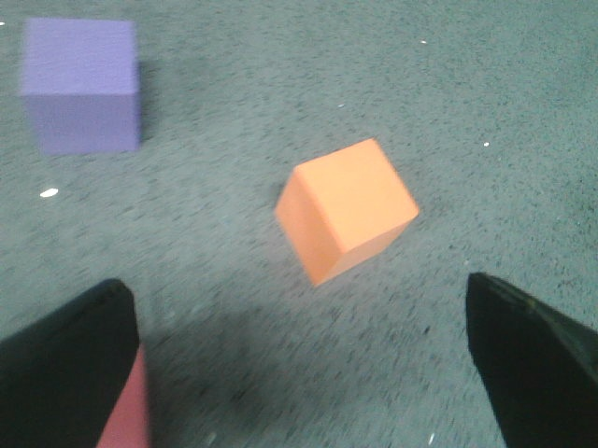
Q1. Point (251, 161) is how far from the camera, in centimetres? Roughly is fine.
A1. 34

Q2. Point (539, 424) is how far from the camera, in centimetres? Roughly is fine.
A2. 8

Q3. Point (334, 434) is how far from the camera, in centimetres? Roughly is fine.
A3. 26

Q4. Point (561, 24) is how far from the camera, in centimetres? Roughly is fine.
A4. 53

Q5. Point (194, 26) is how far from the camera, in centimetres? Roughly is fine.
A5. 39

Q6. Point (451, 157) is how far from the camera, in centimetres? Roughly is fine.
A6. 39

